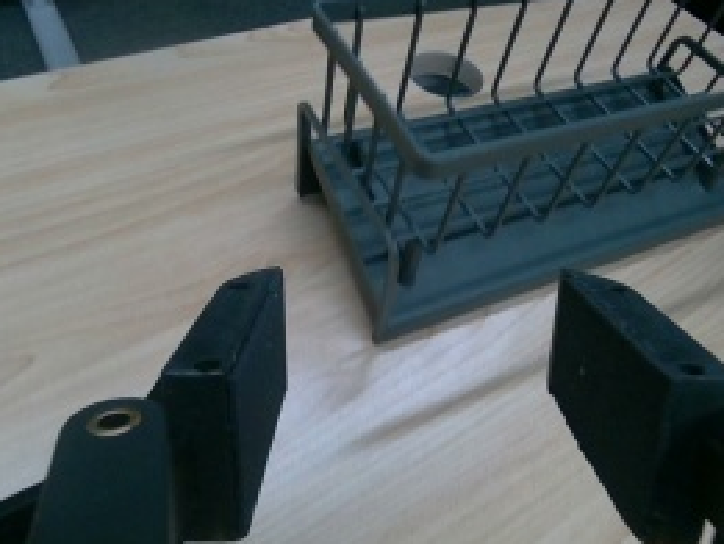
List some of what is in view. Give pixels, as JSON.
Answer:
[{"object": "grey wire basket", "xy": [567, 159]}]

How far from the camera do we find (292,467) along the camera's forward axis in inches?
8.75

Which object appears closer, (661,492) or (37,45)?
(661,492)

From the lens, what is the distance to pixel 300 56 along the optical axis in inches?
14.93

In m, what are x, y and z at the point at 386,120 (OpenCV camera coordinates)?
(0.008, -0.049, 0.195)

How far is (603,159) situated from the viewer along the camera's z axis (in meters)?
0.30

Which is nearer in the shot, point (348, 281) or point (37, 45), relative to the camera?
point (348, 281)

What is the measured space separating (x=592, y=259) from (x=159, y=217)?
210 millimetres

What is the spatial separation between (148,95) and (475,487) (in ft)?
0.87

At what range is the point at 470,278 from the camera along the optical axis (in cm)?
26.9

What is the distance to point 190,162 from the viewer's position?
0.31 metres

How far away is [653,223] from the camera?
309mm

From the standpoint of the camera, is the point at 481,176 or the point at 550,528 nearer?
the point at 550,528

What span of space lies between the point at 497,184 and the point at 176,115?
178mm

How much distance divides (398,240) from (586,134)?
0.08 metres

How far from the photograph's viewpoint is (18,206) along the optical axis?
0.28 metres

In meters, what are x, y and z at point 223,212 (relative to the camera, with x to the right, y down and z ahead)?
(-0.067, -0.029, 0.293)

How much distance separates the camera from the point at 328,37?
0.22m
